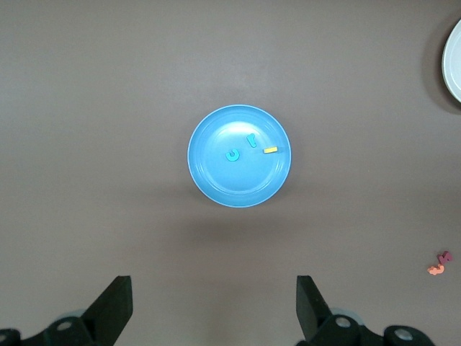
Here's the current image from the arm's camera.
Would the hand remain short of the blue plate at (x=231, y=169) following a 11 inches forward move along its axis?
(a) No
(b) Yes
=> (b)
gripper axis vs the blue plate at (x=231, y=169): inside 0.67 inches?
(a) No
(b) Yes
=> (a)
